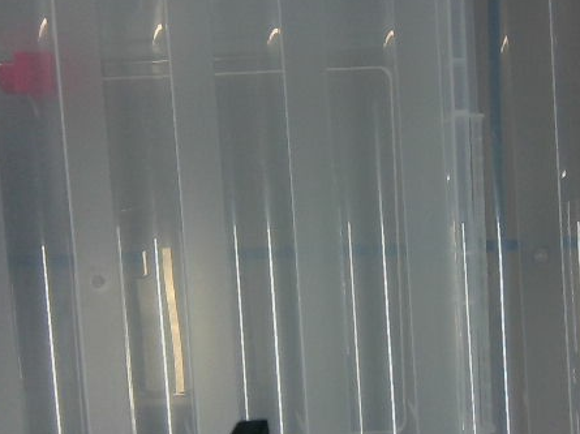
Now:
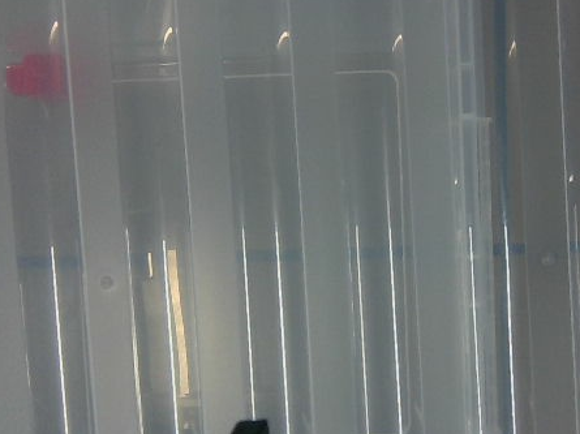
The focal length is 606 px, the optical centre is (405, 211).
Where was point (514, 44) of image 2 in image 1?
[506, 40]
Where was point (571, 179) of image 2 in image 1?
[564, 175]
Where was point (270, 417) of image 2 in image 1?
[268, 416]
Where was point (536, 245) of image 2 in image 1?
[529, 241]
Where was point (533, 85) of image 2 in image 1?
[526, 81]
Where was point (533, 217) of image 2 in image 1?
[526, 213]
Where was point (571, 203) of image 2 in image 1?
[564, 199]
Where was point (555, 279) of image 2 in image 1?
[549, 275]
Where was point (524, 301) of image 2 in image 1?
[518, 298]
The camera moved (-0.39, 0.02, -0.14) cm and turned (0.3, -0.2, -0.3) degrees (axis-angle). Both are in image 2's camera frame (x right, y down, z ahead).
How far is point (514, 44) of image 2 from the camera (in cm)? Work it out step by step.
Match in image 1: (506, 40)
Lens distortion: small
Corrected for the turn = (506, 40) rotated by (-0.3, 0.2, 0.3) degrees = (509, 44)
Disparity in x = 509 - 514 = -5 px, too small to triangulate
Estimated depth ~ 50.7 cm
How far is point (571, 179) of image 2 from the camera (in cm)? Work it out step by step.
Match in image 1: (564, 175)
Lens distortion: small
Corrected for the turn = (564, 175) rotated by (-0.3, 0.2, 0.3) degrees = (566, 179)
Disparity in x = 566 - 571 = -5 px, too small to triangulate
Estimated depth ~ 51.0 cm
